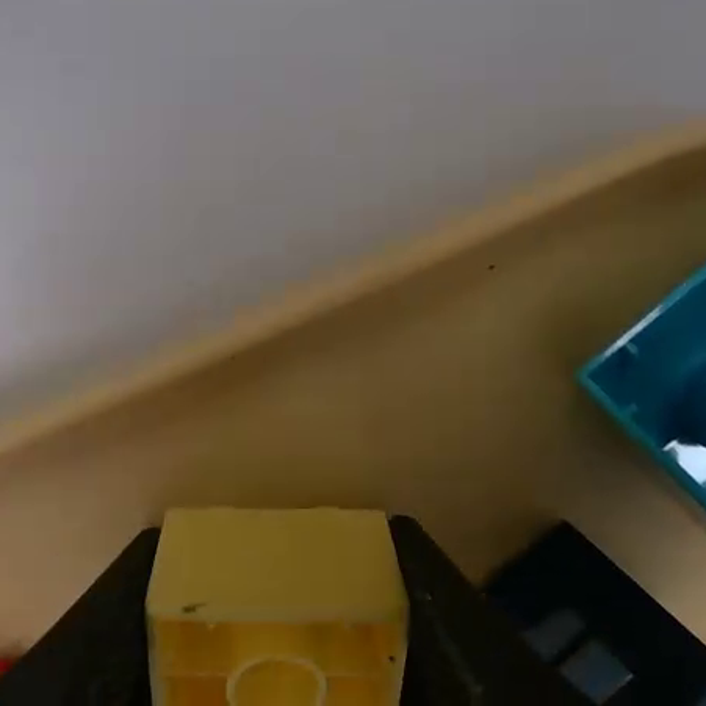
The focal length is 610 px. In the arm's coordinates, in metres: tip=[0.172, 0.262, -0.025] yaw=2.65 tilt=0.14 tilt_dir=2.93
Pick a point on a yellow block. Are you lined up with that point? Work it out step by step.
Yellow block: at (276, 583)
Spot straight below the gripper: (276, 558)
Offset right in the image ≈ -0.002 m
Offset up in the image ≈ 0.010 m (measured in the arm's xy plane; from this camera angle, the point appears below the landing spot)
Image right, in the arm's axes = (cos(yaw), sin(yaw)) = (cos(2.65), sin(2.65)) = (-0.882, 0.472)
Image up, in the arm's axes = (-sin(yaw), cos(yaw)) = (-0.472, -0.882)
Move = offset right × image right + offset up × image up = -0.002 × (-0.882, 0.472) + 0.010 × (-0.472, -0.882) = (-0.003, -0.010) m
New position = tip + move = (0.172, 0.262) + (-0.003, -0.010) = (0.169, 0.252) m
Length of the move = √((-0.003)² + (-0.010)²) = 0.010 m
Lined up (within 0.02 m)? 0.010 < 0.02, so yes
